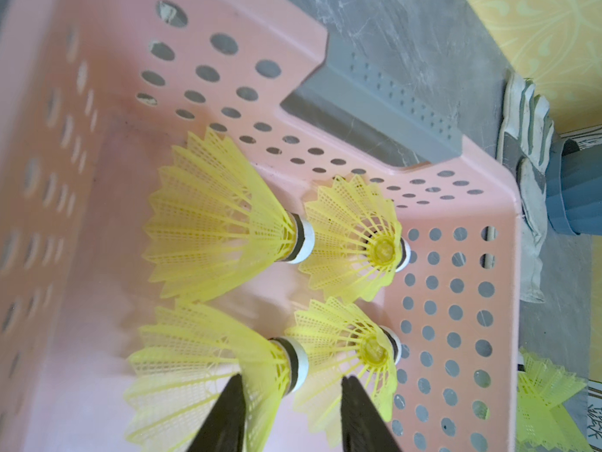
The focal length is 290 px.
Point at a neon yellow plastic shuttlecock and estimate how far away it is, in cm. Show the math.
Pixel: (360, 253)
Edges: (309, 283), (388, 199)
Span in the image = √((388 - 309)² + (283 - 199)²) = 115 px
Actual span ≈ 6.5 cm
Depth = focal length × actual span / span in the image = 290 × 6.5 / 115 = 16.4 cm
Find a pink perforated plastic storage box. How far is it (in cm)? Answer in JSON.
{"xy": [0, 410], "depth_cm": 7.7}
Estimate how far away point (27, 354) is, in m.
0.088
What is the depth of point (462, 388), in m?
0.163
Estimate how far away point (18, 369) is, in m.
0.085
